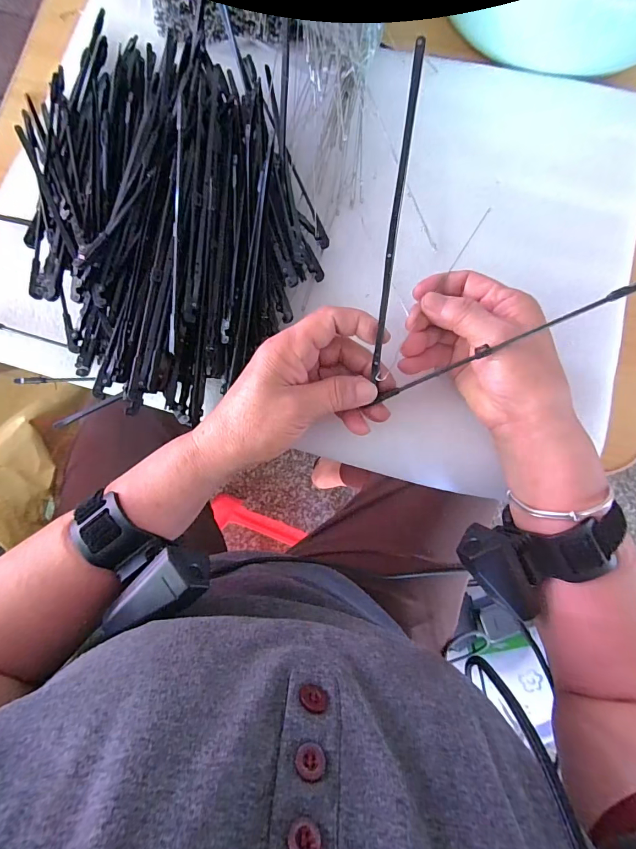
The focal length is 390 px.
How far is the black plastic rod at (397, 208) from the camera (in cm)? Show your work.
Endpoints: (420, 36), (372, 381)
Physical size ≈ 19.5 cm
Size in pixels = sqrt((420 - 372)^2 + (381 - 36)^2) = 348 px
Distance = focal length * physical size / size in pixels = 390 * 19.5 / 348 = 21.9 cm
